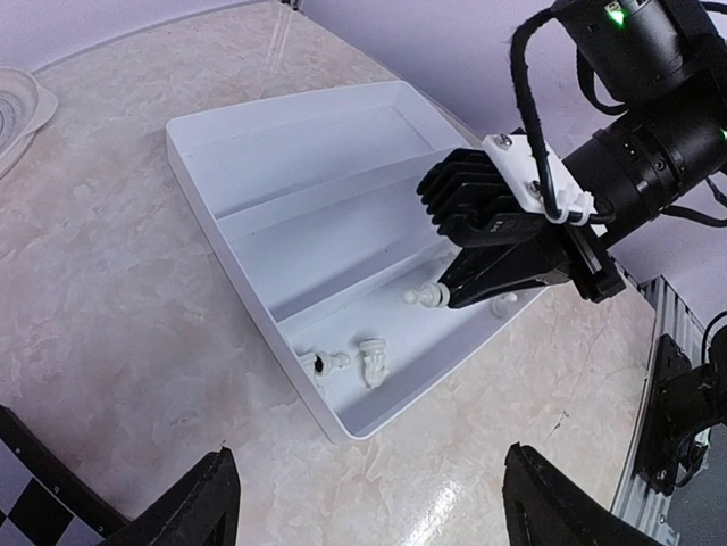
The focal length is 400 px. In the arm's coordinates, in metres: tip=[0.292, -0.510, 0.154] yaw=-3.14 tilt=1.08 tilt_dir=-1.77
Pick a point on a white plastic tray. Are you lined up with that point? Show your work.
White plastic tray: pixel (324, 281)
Spot straight below the gripper: (284, 491)
Offset right in the image ≈ 0.019 m
Offset up in the image ≈ 0.143 m
Image right, in the arm's axes = (cos(yaw), sin(yaw)) = (cos(-3.14), sin(-3.14)) = (-1.000, -0.002)
Image up, in the arm's axes = (-sin(yaw), cos(yaw)) = (0.002, -1.000)
Move = offset right × image right + offset up × image up = 0.019 × (-1.000, -0.002) + 0.143 × (0.002, -1.000) = (-0.019, -0.143) m
Target = tip + move = (0.292, -0.510) + (-0.019, -0.143) = (0.273, -0.653) m
Distance to move = √((-0.019)² + (-0.143)²) = 0.144 m
Lined up (within 0.02 m)? 0.144 ≥ 0.02, so no
